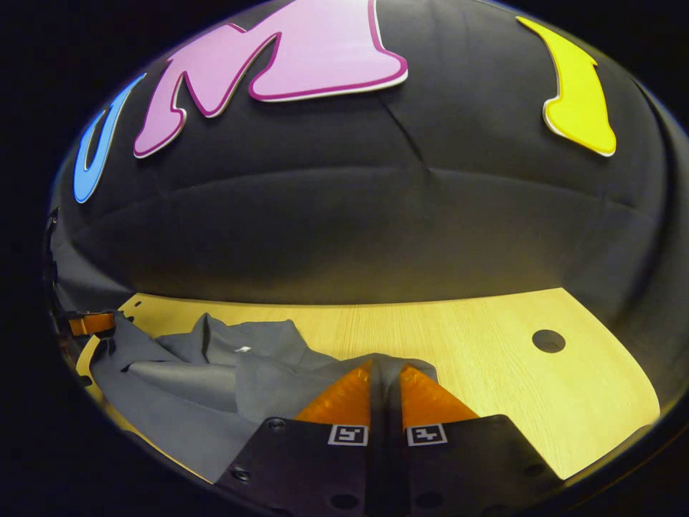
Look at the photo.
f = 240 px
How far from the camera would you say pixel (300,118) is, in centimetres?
18.0 centimetres.
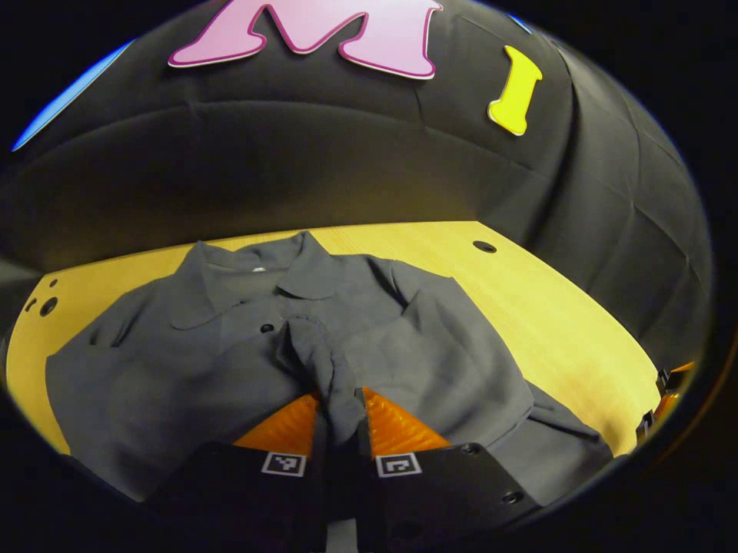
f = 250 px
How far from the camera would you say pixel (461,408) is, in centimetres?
14.3 centimetres.
